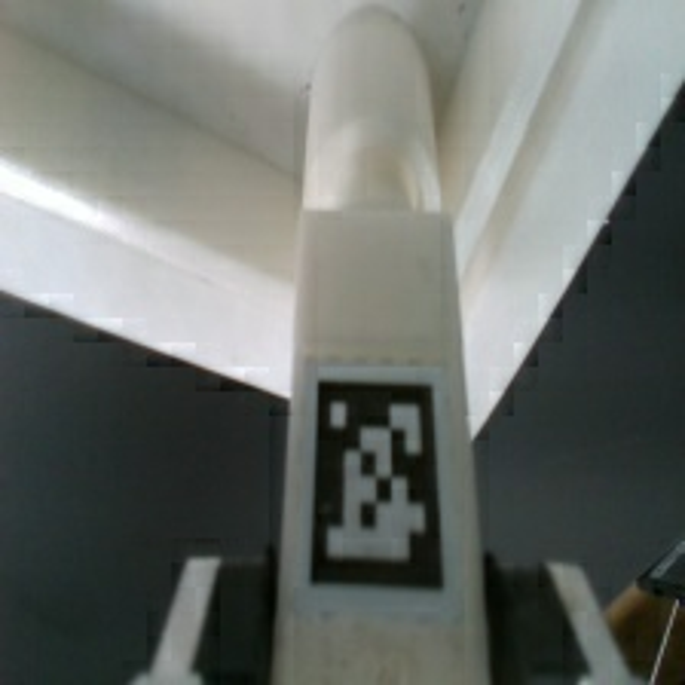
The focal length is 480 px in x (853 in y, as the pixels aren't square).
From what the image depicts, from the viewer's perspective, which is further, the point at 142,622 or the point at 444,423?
the point at 142,622

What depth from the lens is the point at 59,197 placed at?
0.114 metres

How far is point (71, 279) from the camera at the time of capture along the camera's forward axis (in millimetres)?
124

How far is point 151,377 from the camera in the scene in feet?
0.614

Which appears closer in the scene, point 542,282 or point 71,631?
point 542,282

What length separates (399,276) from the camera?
83 mm

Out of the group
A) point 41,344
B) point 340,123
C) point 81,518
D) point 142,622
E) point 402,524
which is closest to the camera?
point 402,524

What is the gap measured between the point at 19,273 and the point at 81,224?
0.069ft

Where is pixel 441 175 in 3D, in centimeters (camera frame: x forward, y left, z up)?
(13.0, -2.6, 2.5)

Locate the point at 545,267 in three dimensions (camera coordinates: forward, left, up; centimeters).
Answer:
(12.2, -5.0, 1.0)

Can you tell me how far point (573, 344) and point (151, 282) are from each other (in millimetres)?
145

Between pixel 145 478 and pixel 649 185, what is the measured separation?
8.09 inches

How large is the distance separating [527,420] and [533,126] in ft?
0.356

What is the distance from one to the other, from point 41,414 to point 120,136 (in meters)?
0.110

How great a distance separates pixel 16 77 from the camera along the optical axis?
0.387 ft

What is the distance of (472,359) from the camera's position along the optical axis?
5.44 inches

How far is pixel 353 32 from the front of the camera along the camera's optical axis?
11.9 cm

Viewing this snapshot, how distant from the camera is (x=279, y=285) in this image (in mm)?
126

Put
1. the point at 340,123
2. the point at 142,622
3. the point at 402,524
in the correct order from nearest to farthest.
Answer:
the point at 402,524, the point at 340,123, the point at 142,622

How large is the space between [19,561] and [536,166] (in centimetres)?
27.2

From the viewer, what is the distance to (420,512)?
0.071 meters

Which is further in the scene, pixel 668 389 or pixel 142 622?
pixel 142 622

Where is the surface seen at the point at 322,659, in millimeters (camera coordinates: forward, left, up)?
(65, 3, -24)
